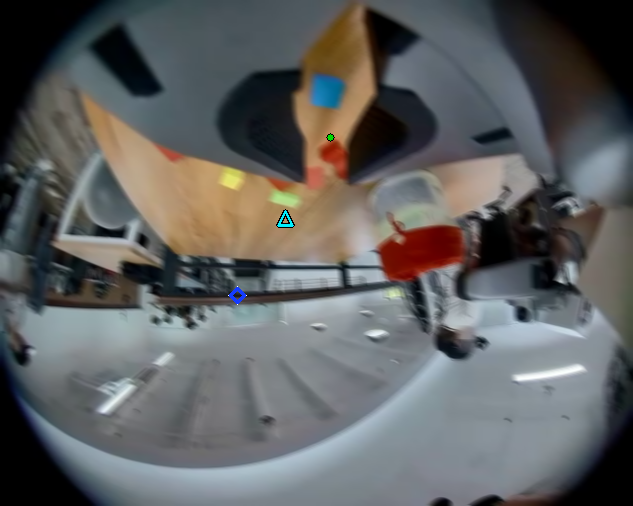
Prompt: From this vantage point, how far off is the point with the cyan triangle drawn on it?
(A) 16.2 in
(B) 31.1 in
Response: (A)

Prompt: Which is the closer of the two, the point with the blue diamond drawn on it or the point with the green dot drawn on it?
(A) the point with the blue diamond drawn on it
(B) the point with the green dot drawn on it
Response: (B)

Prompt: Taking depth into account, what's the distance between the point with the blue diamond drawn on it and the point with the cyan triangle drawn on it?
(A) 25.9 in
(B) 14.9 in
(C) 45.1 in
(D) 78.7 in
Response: (A)

